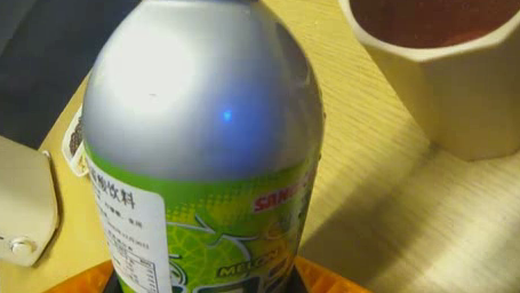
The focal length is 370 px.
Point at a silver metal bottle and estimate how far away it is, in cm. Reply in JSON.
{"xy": [202, 104], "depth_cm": 7.3}
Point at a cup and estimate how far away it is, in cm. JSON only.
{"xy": [441, 1], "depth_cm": 14.5}
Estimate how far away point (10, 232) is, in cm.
36.5
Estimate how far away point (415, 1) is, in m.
0.14
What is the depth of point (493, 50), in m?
0.08
